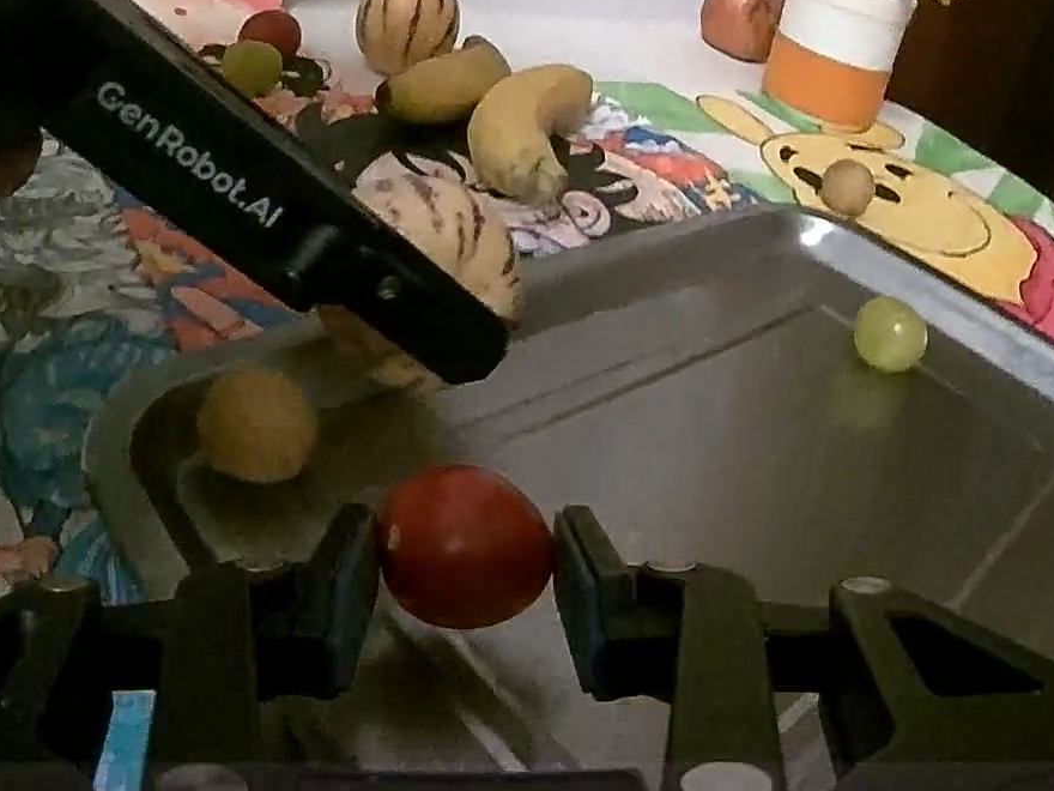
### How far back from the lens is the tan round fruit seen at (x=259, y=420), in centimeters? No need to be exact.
20

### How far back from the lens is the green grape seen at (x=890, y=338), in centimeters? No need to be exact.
27

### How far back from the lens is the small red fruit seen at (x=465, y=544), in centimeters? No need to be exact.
14

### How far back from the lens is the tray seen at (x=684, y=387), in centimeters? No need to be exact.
26

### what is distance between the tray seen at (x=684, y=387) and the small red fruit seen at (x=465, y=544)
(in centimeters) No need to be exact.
14

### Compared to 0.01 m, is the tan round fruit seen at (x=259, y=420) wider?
yes

